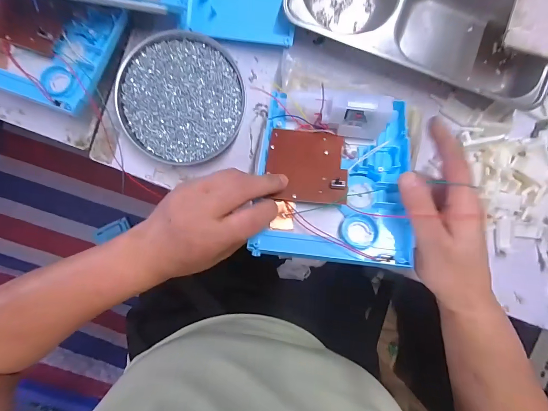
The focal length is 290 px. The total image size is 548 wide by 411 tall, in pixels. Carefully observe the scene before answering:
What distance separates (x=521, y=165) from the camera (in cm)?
32.4

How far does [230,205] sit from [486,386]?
0.270 meters

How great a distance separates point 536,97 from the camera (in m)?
0.298

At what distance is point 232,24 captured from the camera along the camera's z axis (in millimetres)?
317

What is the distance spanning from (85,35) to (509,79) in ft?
1.496

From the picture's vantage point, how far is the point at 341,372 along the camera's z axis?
10.09 inches

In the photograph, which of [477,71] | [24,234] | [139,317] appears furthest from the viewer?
[24,234]

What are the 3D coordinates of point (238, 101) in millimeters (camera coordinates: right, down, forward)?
(-38, -114, 317)

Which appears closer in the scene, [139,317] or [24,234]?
[139,317]

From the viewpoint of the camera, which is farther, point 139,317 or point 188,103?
point 139,317

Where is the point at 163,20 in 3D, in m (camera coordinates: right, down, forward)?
(-0.122, -0.203, 0.319)

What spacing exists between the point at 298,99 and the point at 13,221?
4.316 feet

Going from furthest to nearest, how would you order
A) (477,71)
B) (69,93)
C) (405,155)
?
1. (477,71)
2. (69,93)
3. (405,155)

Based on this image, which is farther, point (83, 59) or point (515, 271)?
point (515, 271)

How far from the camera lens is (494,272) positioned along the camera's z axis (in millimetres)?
353

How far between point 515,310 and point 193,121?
0.441 m

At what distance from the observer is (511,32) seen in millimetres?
287

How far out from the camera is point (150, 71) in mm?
315

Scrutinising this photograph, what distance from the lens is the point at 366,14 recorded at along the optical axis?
0.321 metres

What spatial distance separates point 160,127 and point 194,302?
22.1 cm

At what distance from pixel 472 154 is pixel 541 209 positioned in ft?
0.321

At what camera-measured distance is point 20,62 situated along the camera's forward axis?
29.5cm

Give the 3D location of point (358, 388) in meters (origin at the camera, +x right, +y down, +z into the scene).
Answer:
(0.072, 0.155, 0.246)
